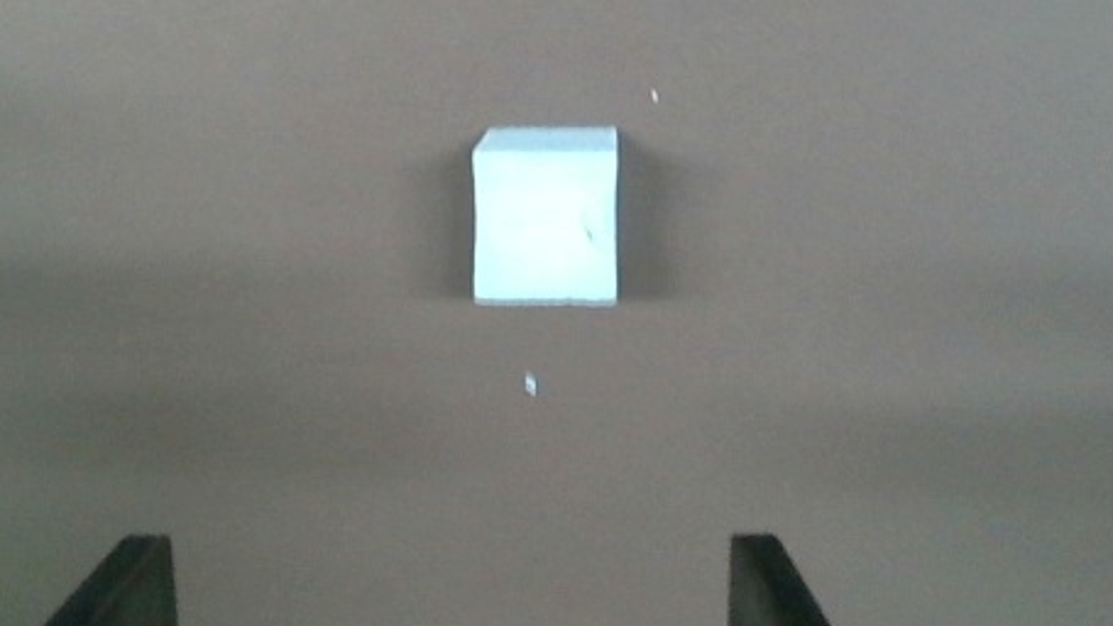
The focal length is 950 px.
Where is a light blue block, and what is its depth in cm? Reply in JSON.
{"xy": [546, 182], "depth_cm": 36.9}
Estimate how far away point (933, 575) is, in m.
0.46
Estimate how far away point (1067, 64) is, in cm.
39.7
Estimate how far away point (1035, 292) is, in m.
0.42
